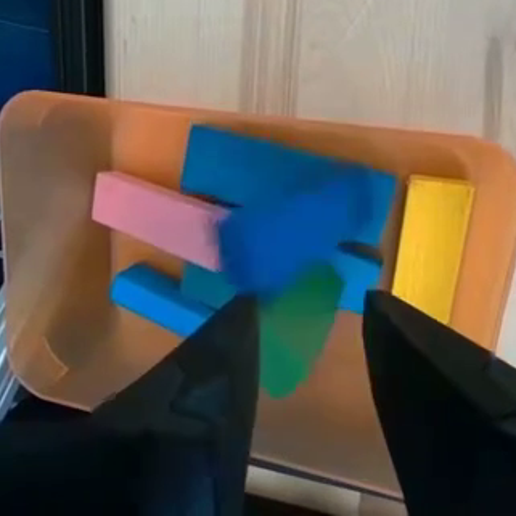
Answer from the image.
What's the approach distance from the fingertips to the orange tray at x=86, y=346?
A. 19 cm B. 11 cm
B. 11 cm
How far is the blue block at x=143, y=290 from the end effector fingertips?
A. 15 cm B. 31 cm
A. 15 cm
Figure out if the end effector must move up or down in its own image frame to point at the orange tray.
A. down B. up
A. down
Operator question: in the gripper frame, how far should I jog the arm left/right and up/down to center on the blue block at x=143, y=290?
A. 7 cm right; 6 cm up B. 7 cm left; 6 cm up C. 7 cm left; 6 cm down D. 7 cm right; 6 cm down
C. 7 cm left; 6 cm down
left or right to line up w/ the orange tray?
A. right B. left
B. left
